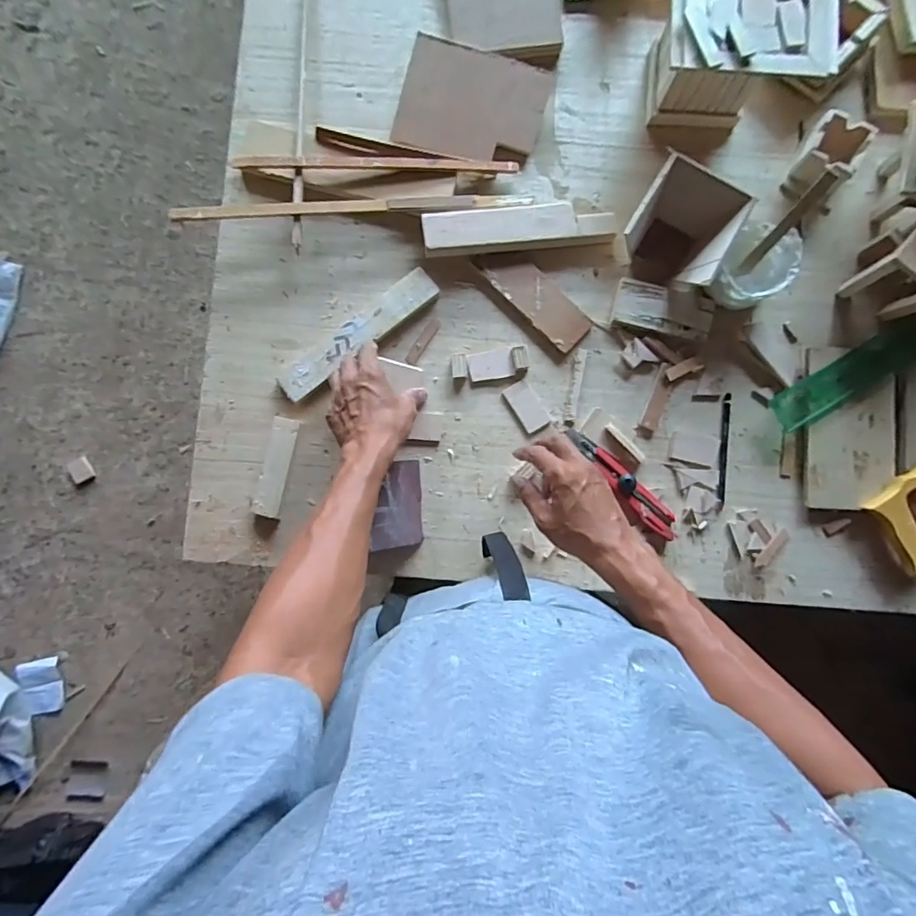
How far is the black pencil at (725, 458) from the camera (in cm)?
60.6
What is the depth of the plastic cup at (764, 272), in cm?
59.1
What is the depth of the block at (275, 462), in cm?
58.8
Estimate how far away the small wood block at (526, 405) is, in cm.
60.7
